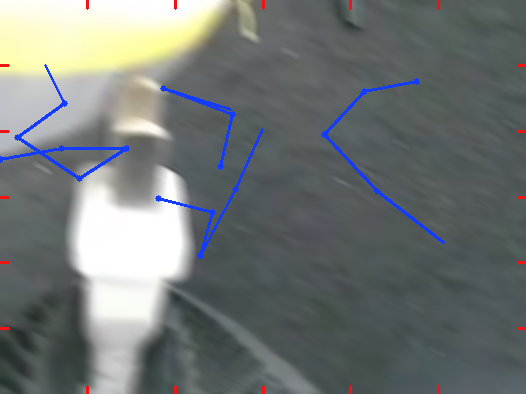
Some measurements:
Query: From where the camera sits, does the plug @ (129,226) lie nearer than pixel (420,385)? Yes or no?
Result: Yes
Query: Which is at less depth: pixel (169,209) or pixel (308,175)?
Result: Pixel (169,209)
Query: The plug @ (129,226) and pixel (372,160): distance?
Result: ~0.13 meters
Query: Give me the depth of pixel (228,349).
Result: ~0.11 meters
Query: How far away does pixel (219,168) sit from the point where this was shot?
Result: ~0.22 meters
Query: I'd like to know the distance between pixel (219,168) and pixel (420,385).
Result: ~0.08 meters
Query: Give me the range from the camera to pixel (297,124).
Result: ~0.23 meters
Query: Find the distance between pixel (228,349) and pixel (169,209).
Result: ~0.02 meters
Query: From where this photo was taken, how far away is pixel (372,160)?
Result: ~0.23 meters
